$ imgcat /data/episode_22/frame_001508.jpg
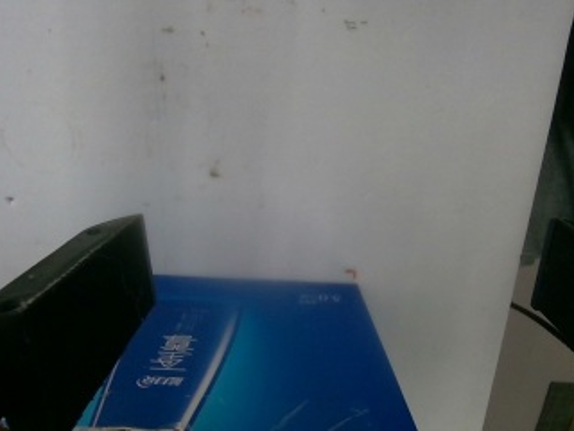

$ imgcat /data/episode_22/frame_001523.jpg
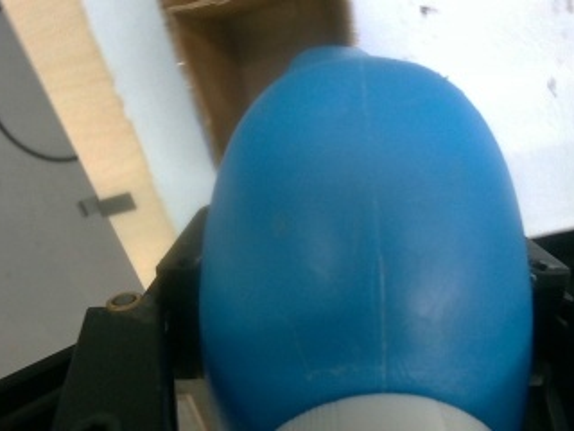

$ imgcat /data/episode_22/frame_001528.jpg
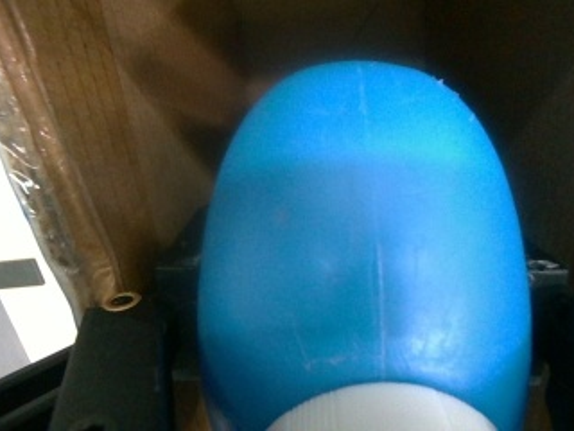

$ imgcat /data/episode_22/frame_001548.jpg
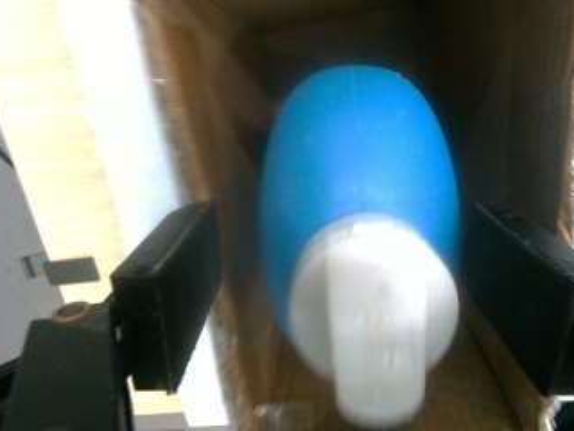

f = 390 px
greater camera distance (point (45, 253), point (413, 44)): point (45, 253)
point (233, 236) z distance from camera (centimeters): 12.9
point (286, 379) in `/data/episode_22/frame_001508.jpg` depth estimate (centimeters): 20.6
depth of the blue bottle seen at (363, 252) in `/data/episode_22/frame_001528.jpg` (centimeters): 6.1
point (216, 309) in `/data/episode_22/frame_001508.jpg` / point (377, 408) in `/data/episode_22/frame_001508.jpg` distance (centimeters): 13.0
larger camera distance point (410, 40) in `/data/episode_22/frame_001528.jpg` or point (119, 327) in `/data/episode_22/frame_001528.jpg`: point (410, 40) in `/data/episode_22/frame_001528.jpg`
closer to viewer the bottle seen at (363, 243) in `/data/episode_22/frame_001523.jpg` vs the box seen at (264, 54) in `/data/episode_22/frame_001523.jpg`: bottle
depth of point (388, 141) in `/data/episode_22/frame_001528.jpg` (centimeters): 6.5
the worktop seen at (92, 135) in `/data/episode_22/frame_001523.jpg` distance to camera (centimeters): 42.8
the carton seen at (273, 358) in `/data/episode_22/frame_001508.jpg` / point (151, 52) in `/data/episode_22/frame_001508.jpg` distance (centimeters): 22.0
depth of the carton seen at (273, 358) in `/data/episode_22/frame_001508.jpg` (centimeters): 22.3
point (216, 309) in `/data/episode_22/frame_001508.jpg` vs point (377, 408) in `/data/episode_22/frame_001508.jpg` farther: point (216, 309) in `/data/episode_22/frame_001508.jpg`
